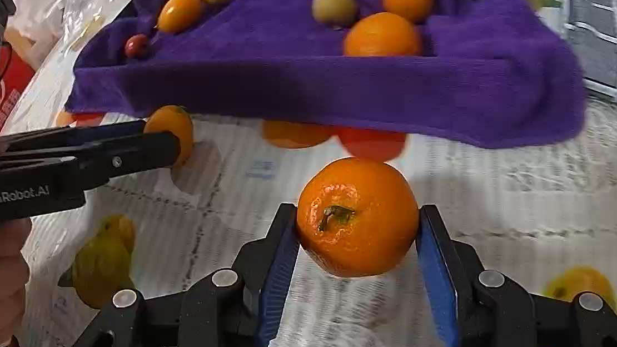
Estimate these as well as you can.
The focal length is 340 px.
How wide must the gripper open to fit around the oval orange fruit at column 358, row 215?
about 3.8 centimetres
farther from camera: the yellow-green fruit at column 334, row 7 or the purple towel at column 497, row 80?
the yellow-green fruit
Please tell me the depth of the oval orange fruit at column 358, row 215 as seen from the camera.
about 9.7 centimetres
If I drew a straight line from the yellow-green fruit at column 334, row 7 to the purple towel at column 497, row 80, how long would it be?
about 11.9 centimetres
